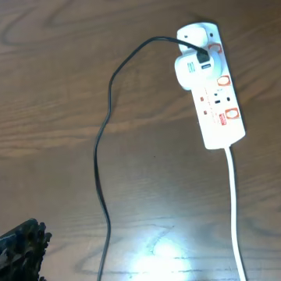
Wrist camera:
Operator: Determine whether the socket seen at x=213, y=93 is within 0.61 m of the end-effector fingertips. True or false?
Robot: true
